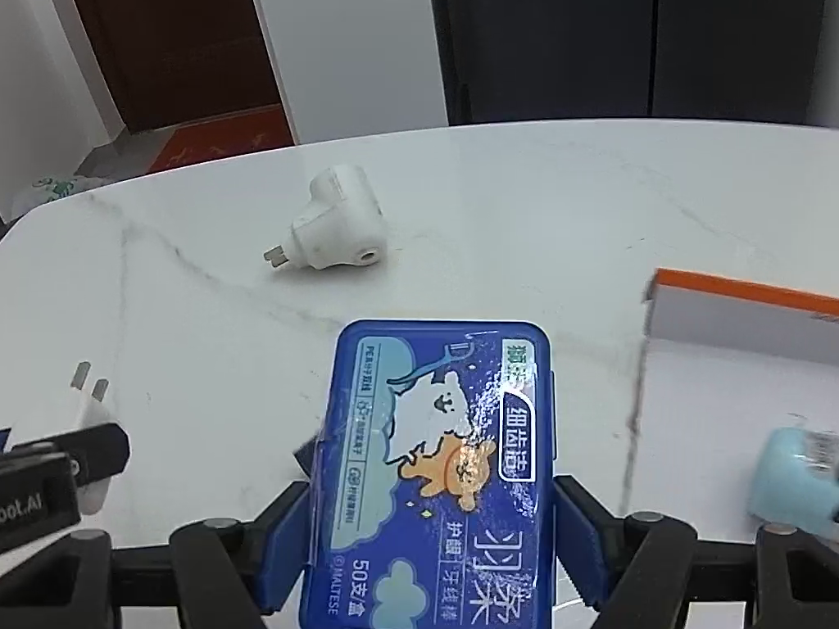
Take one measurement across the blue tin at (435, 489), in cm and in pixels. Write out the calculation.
Real size ≈ 5.1 cm
Edges: (313, 487), (551, 492)
Size in the image = sqrt((551 - 313)^2 + (492 - 487)^2) = 238 px
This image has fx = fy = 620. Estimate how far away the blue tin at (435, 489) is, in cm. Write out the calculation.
Distance from the camera = focal length * real size / size in the image = 620 * 5.1 / 238 = 13.3 cm
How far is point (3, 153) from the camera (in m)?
1.625
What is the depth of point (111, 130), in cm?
215.8
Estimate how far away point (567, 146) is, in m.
0.473
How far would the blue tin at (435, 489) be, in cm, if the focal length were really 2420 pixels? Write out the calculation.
Distance from the camera = focal length * real size / size in the image = 2420 * 5.1 / 238 = 51.9 cm
